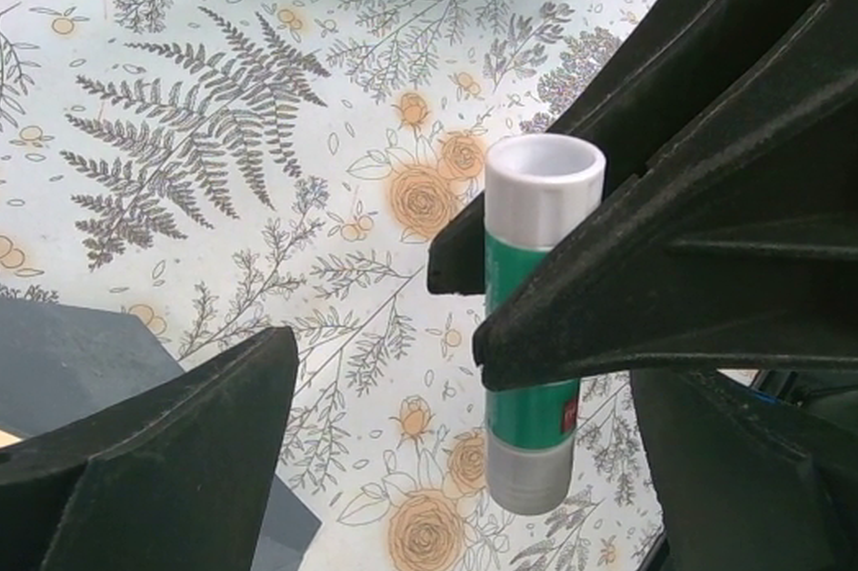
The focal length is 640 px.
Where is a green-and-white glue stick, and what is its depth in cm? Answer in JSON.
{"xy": [542, 175], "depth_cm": 9.9}
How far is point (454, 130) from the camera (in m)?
0.379
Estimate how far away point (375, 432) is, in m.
0.308
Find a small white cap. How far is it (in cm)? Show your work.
Pixel: (529, 481)
Endpoints: (486, 471), (569, 475)
Span in the image = √((569 - 486)² + (475 - 471)²) = 83 px
Actual span ≈ 1.7 cm
Distance = focal length · actual span / span in the image = 640 · 1.7 / 83 = 13.1 cm
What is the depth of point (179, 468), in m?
0.090
